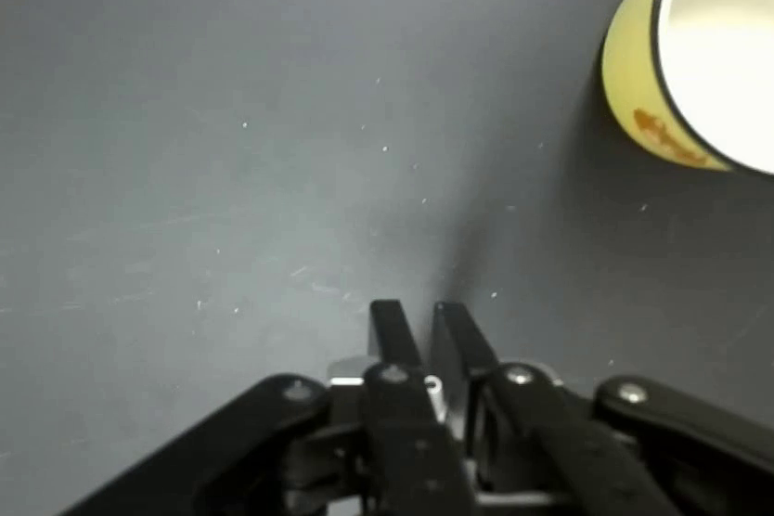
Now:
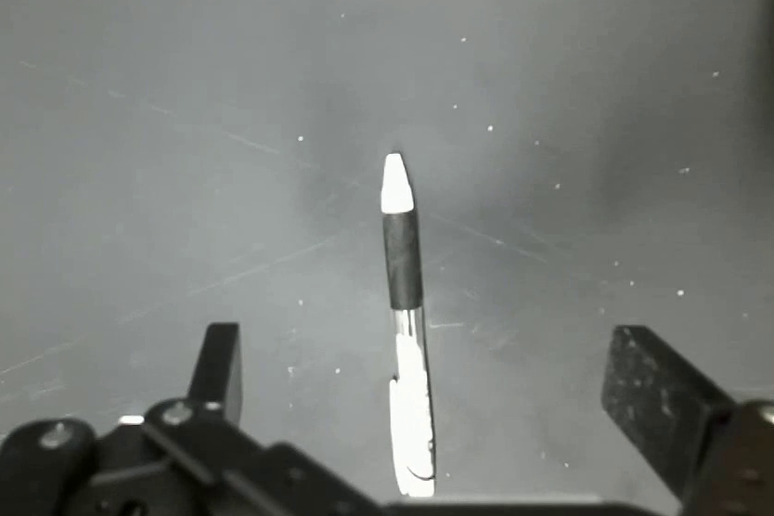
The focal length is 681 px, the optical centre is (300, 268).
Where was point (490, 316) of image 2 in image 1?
[358, 289]
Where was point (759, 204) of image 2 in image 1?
[554, 243]
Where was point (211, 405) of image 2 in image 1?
on the gripper
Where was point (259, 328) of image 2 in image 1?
[179, 266]
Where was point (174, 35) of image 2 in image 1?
[164, 23]
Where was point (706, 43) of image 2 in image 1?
[539, 123]
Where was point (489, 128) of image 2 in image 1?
[385, 150]
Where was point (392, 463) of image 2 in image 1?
hidden
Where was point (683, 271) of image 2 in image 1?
[497, 281]
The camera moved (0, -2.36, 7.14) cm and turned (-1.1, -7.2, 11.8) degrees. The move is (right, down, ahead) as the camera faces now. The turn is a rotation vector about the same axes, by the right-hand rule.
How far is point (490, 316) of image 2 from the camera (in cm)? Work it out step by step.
Match in image 1: (358, 289)
Lens distortion: small
Without the rotation = (358, 289) rotated by (1.1, 7.2, -11.8) degrees = (447, 255)
Parallax in y = 255 - 316 = -61 px
Pixels from centre = 255 - 268 = -13 px
Depth = (focal length · move down - pixels from centre · move ahead) / parallax = (681 · (-2.36) - (-13) · 7.14) / (-61) = (-1607.16 - (-92.82)) / (-61) = -1514.34 / (-61) = 24.8 cm
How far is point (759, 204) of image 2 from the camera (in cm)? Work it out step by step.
Match in image 1: (554, 243)
Lens distortion: small
Without the rotation = (554, 243) rotated by (1.1, 7.2, -11.8) degrees = (644, 165)
Parallax in x = 644 - 759 = -115 px
Pixels from centre = 644 - 300 = 344 px
Depth = (focal length · move right - pixels from centre · move ahead) / parallax = (681 · 0 - 344 · 7.14) / (-115) = (0 - 2456.16) / (-115) = -2456.16 / (-115) = 21.4 cm
